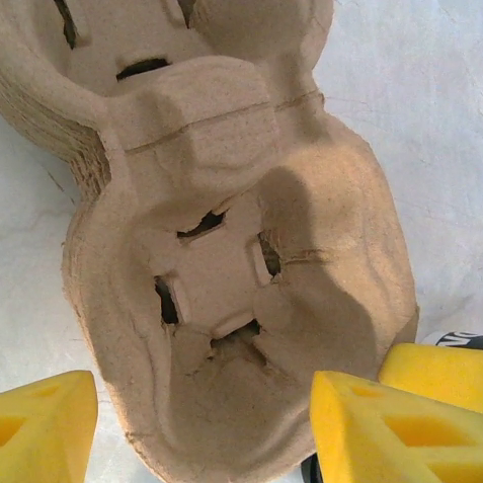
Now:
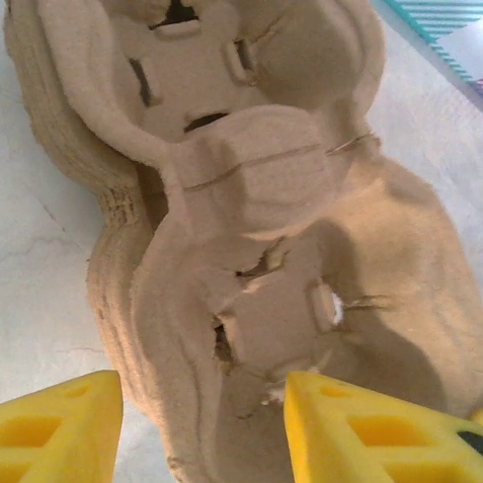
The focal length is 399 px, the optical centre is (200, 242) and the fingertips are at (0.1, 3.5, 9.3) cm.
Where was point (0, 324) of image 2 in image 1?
[5, 310]
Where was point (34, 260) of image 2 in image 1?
[42, 237]
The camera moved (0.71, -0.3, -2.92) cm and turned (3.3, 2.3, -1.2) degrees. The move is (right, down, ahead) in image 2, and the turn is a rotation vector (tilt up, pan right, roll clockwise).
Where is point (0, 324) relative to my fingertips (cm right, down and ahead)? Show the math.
In image 1: (5, 310)
Lens distortion: small
Corrected for the turn = (5, 310) rotated by (-3.3, -2.3, 1.2) degrees = (-19, 331)
Shift in x = -19 - 0 = -19 px
Pixels from centre = -19 - 200 = -219 px
Depth = (focal length * move right - pixels from centre * move ahead) / shift = (399 * 0.71 - (-219) * (-2.92)) / (-19) = (283.29 - 639.48) / (-19) = -356.19 / (-19) = 18.7 cm
Right of the camera = (x - centre x) * depth / focal length = (0 - 200) * 18.7 / 399 = -9.4 cm
Down from the camera = (y - centre y) * depth / focal length = (324 - 242) * 18.7 / 399 = 3.8 cm
From the fingertips = (right, down, depth) - fingertips = (-9.4, 3.8, 18.7) - (0.1, 3.5, 9.3) = (-9.5, 0.3, 9.4) cm
Is that point where the fingertips would close? no
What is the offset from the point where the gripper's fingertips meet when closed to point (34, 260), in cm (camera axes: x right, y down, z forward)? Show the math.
In image 1: (42, 237)
Lens distortion: small
Corrected for the turn = (42, 237) rotated by (-3.3, -2.3, 1.2) degrees = (23, 257)
Shift in x = 23 - 34 = -11 px
Pixels from centre = 23 - 200 = -177 px
Depth = (focal length * move right - pixels from centre * move ahead) / shift = (399 * 0.71 - (-177) * (-2.92)) / (-11) = (283.29 - 516.84) / (-11) = -233.55 / (-11) = 21.2 cm
Right of the camera = (x - centre x) * depth / focal length = (34 - 200) * 21.2 / 399 = -8.8 cm
Down from the camera = (y - centre y) * depth / focal length = (260 - 242) * 21.2 / 399 = 1.0 cm
From the fingertips = (right, down, depth) - fingertips = (-8.8, 1.0, 21.2) - (0.1, 3.5, 9.3) = (-8.9, -2.5, 11.9) cm
Is that point where the fingertips would close? no
